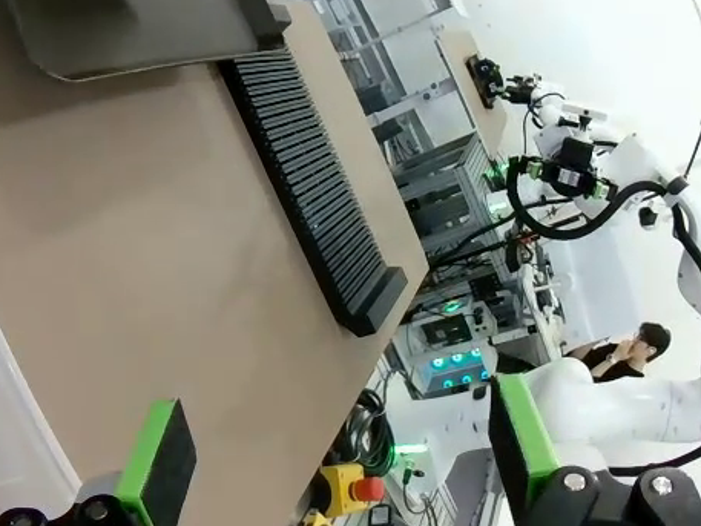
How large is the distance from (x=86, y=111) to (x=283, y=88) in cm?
35.7

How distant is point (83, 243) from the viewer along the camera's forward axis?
1.375 ft

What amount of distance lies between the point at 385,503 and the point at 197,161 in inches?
26.82

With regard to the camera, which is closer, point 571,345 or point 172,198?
point 172,198

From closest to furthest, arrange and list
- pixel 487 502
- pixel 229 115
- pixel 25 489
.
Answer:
pixel 25 489, pixel 229 115, pixel 487 502

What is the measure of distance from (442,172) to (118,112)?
2.25m

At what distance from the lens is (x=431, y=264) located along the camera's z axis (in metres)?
2.73

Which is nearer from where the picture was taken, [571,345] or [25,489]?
[25,489]

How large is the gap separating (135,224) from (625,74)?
418.2 cm

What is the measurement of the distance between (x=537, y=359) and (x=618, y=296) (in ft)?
1.69

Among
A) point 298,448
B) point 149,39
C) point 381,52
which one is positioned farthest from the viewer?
point 381,52

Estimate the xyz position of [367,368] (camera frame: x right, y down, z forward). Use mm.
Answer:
(25, 150, 781)

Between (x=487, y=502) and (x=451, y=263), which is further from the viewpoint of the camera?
(x=451, y=263)

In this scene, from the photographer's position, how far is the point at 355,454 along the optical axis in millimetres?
886

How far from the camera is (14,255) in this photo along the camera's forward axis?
0.36 m

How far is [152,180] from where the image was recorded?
1.684 ft

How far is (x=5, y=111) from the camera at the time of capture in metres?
0.37

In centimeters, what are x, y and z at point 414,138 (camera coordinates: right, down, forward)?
(40.9, -77.8, 342.3)

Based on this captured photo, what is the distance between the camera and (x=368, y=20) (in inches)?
152.25

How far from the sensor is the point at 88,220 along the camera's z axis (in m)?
0.43

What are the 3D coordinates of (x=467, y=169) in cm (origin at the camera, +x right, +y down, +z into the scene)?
(53.5, -42.4, 248.2)

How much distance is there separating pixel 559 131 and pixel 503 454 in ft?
2.67

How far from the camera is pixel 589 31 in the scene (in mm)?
3642
